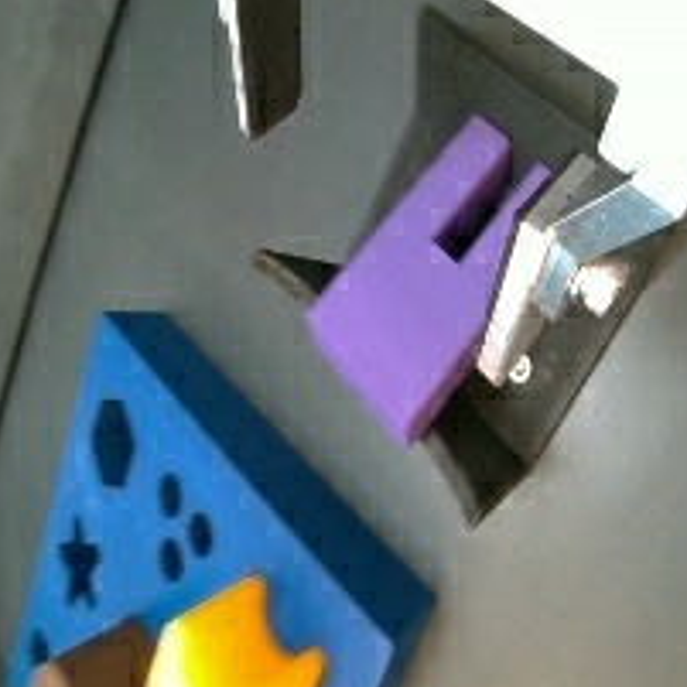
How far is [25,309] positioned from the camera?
1.514 feet

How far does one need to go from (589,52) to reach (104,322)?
0.313 metres

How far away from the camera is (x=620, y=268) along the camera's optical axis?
8.40 inches

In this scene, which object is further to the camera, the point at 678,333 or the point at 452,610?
the point at 452,610

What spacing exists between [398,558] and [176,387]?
140mm

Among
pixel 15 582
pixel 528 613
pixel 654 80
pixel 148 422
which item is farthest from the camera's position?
pixel 15 582

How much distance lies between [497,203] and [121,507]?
0.246 metres

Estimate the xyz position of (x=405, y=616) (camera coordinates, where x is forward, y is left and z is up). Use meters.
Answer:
(0.242, -0.028, -0.092)

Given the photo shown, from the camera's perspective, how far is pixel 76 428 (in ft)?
1.116

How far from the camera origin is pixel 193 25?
353 mm

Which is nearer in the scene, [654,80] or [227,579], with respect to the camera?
[654,80]

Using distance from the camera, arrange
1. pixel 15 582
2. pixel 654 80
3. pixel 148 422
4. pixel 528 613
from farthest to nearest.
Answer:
pixel 15 582
pixel 148 422
pixel 528 613
pixel 654 80

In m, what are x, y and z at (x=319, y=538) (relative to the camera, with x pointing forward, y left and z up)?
(0.257, 0.011, -0.070)

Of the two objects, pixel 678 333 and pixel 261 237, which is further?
pixel 261 237

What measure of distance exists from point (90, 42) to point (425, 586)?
36.6cm

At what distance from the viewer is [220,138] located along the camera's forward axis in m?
0.341

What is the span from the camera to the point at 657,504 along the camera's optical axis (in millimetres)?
216

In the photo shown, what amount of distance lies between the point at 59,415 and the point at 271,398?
225 mm

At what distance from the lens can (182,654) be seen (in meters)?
0.218

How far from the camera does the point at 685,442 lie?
0.211 m

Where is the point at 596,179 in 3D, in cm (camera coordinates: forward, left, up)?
(10.1, -4.8, 2.3)

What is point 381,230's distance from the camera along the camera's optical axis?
214 mm

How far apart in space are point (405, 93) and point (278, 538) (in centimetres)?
17.8
